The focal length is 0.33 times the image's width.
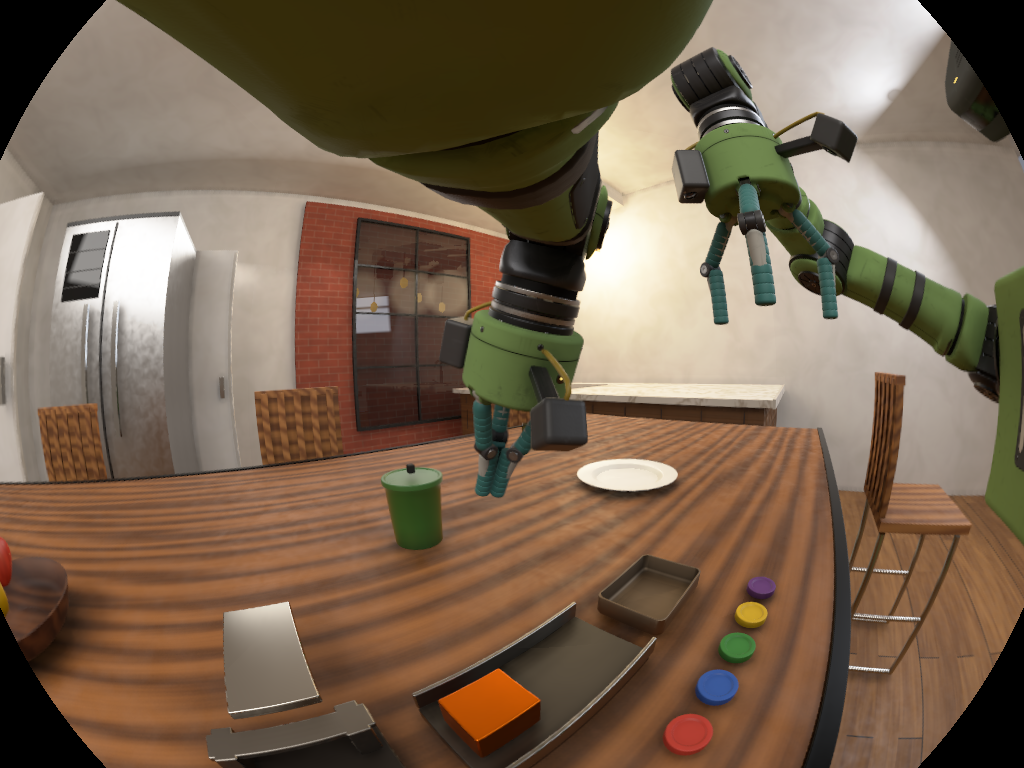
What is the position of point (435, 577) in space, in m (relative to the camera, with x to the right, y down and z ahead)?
(-0.109, 0.276, 0.417)

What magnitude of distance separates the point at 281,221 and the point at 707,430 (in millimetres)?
4150

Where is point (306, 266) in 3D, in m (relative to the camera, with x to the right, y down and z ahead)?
(-2.168, -1.239, 2.946)

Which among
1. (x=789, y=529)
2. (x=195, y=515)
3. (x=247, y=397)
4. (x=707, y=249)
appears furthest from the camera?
(x=707, y=249)

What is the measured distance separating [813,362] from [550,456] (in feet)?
9.284

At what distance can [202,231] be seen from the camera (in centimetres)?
215.6

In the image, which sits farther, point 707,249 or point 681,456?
point 707,249

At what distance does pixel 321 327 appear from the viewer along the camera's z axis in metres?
3.106

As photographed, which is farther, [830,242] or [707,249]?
[707,249]

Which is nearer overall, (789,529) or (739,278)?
(789,529)

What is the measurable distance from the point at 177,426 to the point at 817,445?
10.934 feet

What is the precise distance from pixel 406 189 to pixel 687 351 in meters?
3.539

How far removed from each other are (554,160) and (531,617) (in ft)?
1.379

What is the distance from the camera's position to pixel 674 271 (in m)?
3.176

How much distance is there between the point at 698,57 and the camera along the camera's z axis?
0.160 m

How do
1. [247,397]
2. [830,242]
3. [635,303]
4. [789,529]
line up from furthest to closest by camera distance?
[635,303]
[247,397]
[789,529]
[830,242]

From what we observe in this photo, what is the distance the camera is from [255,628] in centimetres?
18.9

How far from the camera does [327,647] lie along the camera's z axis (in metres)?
0.247

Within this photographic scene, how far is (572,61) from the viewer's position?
2.5cm

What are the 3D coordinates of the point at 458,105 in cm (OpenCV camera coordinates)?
(-0.7, -3.5, 3.2)

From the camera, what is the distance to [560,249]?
0.208 m

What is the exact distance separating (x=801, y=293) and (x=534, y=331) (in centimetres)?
337.3

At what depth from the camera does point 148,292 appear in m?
1.107
